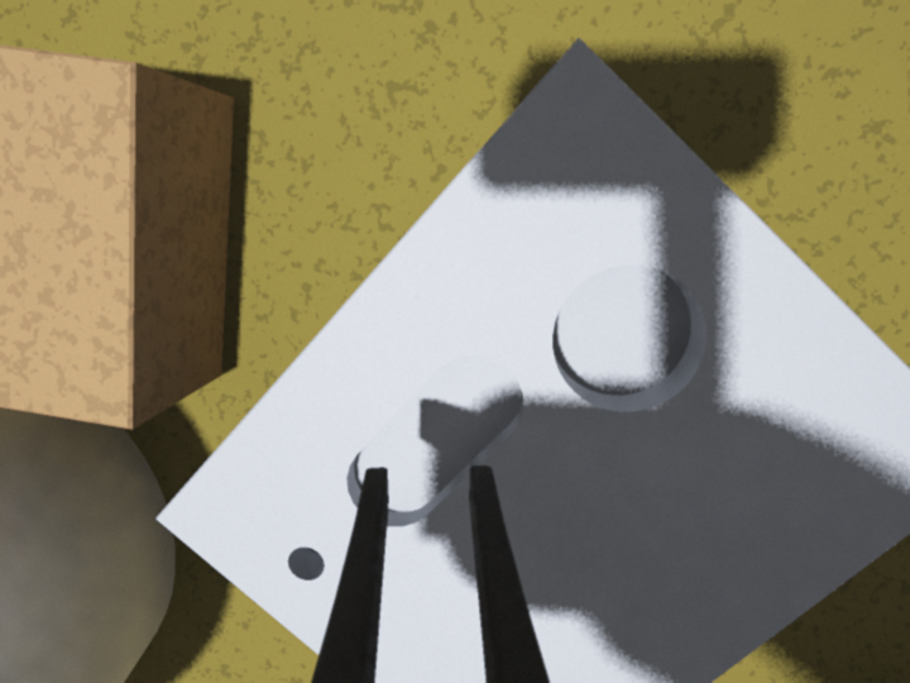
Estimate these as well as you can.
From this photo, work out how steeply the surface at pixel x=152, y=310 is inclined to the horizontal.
90°.
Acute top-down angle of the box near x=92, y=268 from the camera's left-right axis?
82°.
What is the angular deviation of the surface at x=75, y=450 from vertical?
5°.
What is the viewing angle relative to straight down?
14°.
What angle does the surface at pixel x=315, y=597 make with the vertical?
90°.
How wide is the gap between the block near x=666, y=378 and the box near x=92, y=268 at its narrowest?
2 centimetres.
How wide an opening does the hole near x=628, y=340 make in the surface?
3 centimetres.
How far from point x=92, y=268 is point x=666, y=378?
14 centimetres.
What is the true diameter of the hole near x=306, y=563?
1 centimetre.
